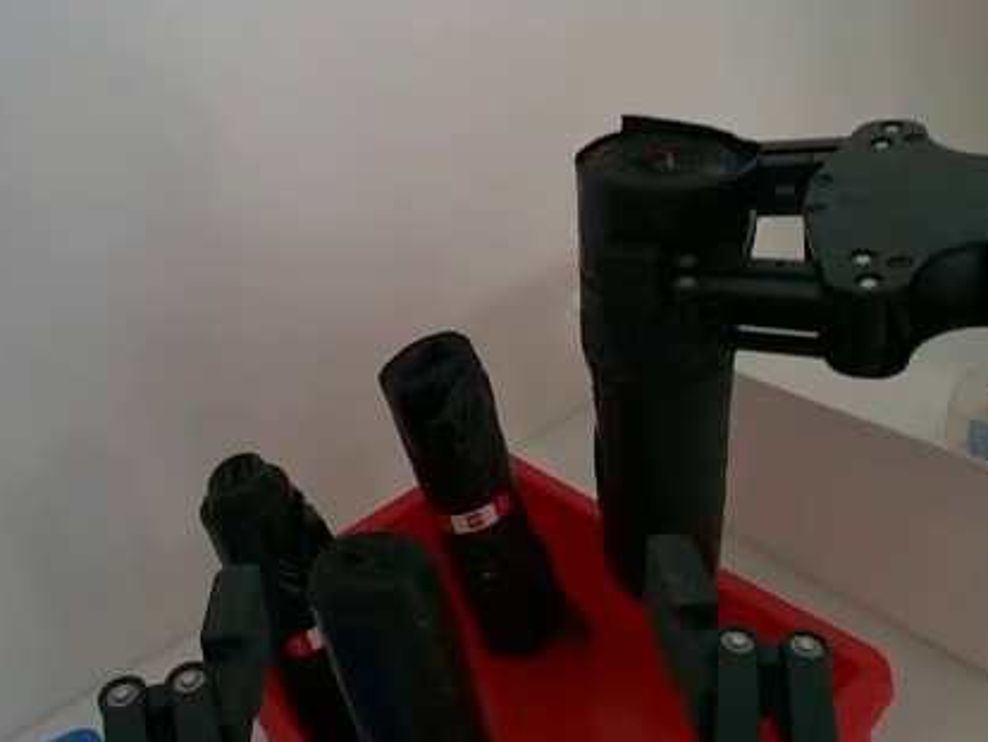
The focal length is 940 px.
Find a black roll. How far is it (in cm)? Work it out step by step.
Pixel: (437, 387)
Opposite edges: (435, 510), (511, 481)
Size in pixels = √((511 − 435)² + (510 − 481)²) = 81 px
Real size ≈ 3.6 cm
Depth = focal length × real size ÷ size in pixels = 940 × 3.6 ÷ 81 = 41.8 cm
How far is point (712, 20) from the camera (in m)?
0.651
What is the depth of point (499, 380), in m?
0.621
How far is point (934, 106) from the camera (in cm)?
78.0
